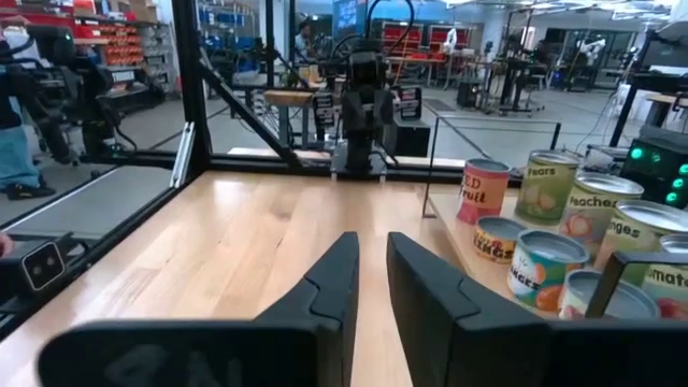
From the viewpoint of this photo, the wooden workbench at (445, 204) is twenty-two inches away.
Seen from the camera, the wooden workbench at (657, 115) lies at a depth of one hundred thirty-two inches.
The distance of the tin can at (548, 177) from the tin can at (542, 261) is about eight inches.
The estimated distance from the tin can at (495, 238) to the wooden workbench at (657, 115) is one hundred sixty-six inches.
